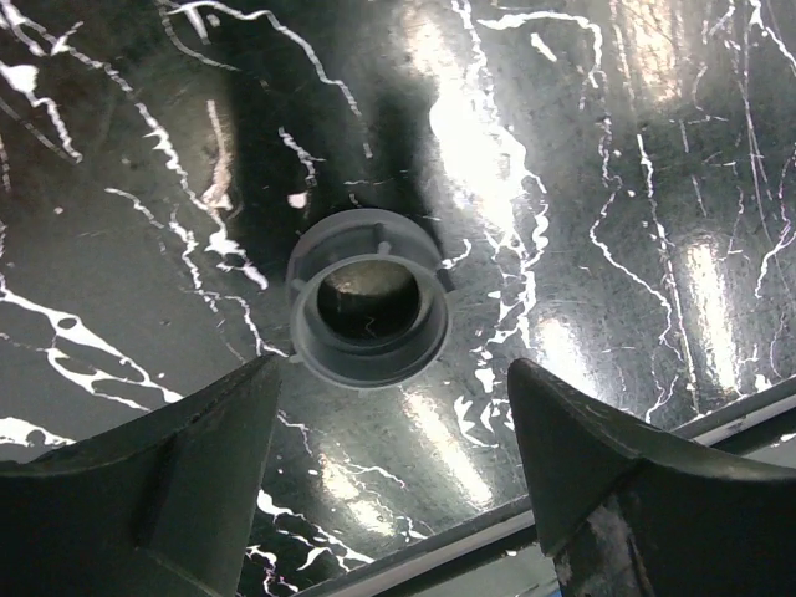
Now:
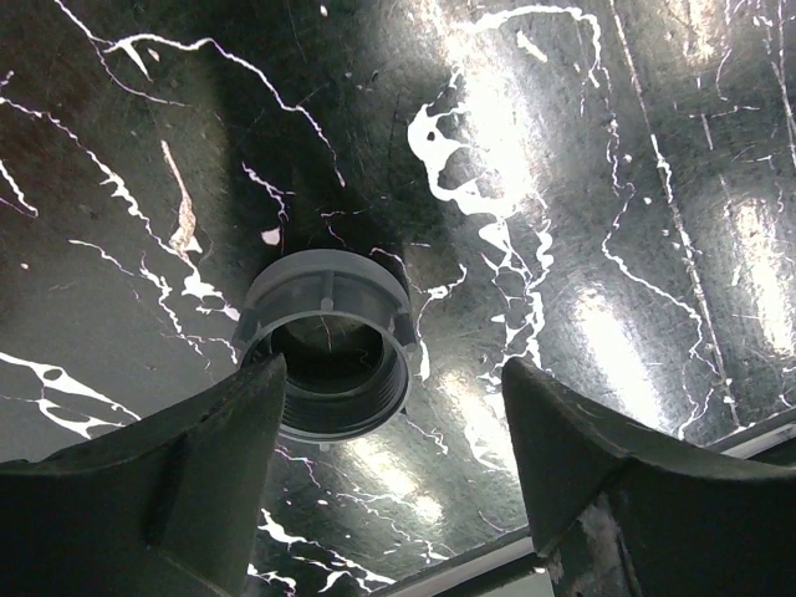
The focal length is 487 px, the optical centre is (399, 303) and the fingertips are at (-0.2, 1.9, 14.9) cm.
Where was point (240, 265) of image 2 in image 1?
[265, 225]
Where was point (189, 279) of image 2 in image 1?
[215, 235]
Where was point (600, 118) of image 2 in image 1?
[596, 116]
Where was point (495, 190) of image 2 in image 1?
[503, 173]
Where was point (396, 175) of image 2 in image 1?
[416, 152]
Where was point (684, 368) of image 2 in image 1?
[654, 354]
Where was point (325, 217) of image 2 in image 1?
[349, 185]
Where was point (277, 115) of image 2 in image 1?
[318, 86]
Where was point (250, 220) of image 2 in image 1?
[280, 183]
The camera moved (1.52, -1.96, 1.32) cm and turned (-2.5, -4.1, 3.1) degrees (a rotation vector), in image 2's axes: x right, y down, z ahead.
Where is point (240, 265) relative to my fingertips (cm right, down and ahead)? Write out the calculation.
In image 1: (265, 225)
Lens distortion: small
Corrected for the turn = (265, 225) rotated by (2.5, 4.1, -3.1) degrees = (296, 211)
Disparity in x = 296 - 240 = 56 px
Pixels from centre = 296 - 399 = -103 px
Depth = (focal length × move right - pixels from centre × move ahead) / disparity = (487 × 1.52 - (-103) × 1.32) / 56 = (740.24 - (-135.96)) / 56 = 876.2 / 56 = 15.6 cm
Right of the camera = (x - centre x) × depth / focal length = (240 - 399) × 15.6 / 487 = -5.1 cm
Down from the camera = (y - centre y) × depth / focal length = (265 - 303) × 15.6 / 487 = -1.2 cm
From the fingertips = (right, down, depth) - fingertips = (-5.1, -1.2, 15.6) - (-0.2, 1.9, 14.9) = (-4.9, -3.1, 0.7) cm
Is that point where the fingertips would close? no
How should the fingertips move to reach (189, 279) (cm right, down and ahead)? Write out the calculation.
In image 1: (215, 235)
Lens distortion: small
Corrected for the turn = (215, 235) rotated by (2.5, 4.1, -3.1) degrees = (249, 224)
Disparity in x = 249 - 189 = 60 px
Pixels from centre = 249 - 399 = -150 px
Depth = (focal length × move right - pixels from centre × move ahead) / disparity = (487 × 1.52 - (-150) × 1.32) / 60 = (740.24 - (-198)) / 60 = 938.24 / 60 = 15.6 cm
Right of the camera = (x - centre x) × depth / focal length = (189 - 399) × 15.6 / 487 = -6.7 cm
Down from the camera = (y - centre y) × depth / focal length = (279 - 303) × 15.6 / 487 = -0.8 cm
From the fingertips = (right, down, depth) - fingertips = (-6.7, -0.8, 15.6) - (-0.2, 1.9, 14.9) = (-6.5, -2.7, 0.7) cm
Is that point where the fingertips would close? no
